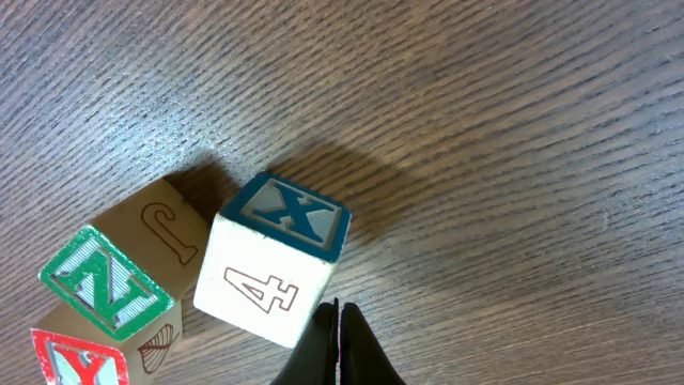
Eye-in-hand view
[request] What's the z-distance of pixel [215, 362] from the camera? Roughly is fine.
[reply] Close to 14 centimetres.
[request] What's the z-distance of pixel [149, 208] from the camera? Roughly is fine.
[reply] Close to 10 centimetres.
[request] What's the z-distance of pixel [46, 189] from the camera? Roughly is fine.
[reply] Close to 12 centimetres.
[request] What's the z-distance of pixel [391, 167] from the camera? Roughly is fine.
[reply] Close to 10 centimetres.
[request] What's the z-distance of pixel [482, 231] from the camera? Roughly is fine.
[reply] Close to 10 centimetres.
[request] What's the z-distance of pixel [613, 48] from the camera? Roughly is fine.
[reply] Close to 8 centimetres.
